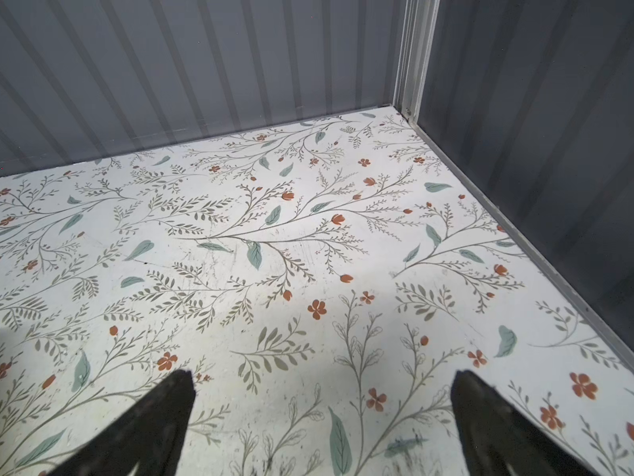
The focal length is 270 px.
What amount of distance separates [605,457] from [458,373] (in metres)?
0.17

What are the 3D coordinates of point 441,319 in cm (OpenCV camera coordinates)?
(10.5, 6.3, 22.2)

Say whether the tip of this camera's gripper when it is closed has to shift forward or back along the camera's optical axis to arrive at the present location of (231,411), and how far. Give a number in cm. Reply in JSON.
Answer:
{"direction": "forward", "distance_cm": 9.8}

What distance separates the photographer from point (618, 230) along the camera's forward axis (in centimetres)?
22.4

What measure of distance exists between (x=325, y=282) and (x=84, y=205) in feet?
1.10

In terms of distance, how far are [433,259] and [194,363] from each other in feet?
0.75

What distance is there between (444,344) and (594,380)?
102 mm

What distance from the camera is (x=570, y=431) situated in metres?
0.17

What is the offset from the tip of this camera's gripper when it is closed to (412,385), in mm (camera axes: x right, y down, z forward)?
(66, 51, 98)

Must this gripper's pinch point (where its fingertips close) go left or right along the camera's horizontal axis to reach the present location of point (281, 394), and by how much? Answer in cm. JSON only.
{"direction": "left", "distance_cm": 2.9}

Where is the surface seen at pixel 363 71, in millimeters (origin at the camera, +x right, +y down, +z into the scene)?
(78, -257, 437)

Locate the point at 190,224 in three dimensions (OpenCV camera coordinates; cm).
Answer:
(-14.7, -1.5, 31.5)

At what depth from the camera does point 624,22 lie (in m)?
0.19

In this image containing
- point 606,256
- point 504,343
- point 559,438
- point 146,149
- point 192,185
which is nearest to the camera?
point 559,438

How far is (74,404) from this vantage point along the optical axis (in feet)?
0.67

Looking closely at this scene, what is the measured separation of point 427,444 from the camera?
17.2 cm

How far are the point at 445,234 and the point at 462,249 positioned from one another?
22 mm

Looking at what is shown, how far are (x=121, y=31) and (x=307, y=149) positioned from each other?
27.3 cm

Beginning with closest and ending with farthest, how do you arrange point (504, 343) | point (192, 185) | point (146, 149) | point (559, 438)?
point (559, 438), point (504, 343), point (192, 185), point (146, 149)

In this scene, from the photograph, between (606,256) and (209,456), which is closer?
(209,456)

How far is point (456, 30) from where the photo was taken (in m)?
0.36

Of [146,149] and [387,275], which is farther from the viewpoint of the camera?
[146,149]

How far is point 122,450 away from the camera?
65mm

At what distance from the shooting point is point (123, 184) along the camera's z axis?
0.38 metres

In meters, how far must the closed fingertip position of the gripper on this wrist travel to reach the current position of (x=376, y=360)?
0.12

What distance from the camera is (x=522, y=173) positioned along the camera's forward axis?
30.4cm

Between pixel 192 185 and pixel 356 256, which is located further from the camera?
pixel 192 185
